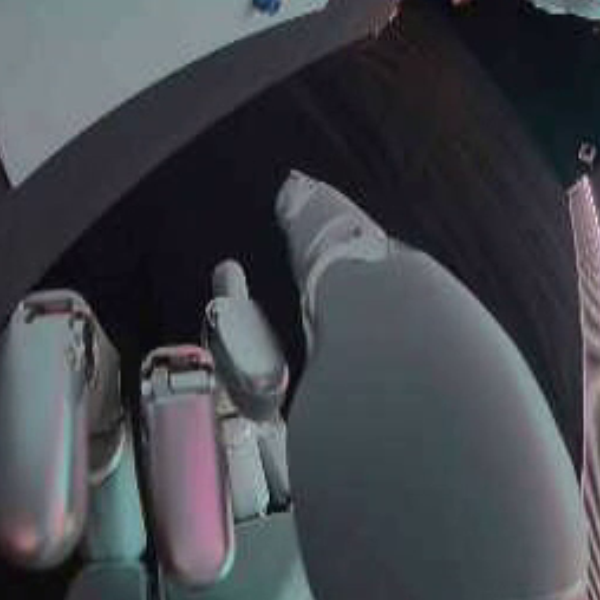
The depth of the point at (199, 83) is 29.6 centimeters.
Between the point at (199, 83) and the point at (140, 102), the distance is 7.8 centimeters.
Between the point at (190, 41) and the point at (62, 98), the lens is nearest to the point at (62, 98).
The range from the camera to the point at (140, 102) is 23.9 centimeters.
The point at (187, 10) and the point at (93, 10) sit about 8.2 centimeters from each other.
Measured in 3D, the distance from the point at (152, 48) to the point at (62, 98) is 7.3 centimeters.
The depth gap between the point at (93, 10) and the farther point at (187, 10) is 6.3 centimeters.
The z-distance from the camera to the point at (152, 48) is 19.4 centimeters.
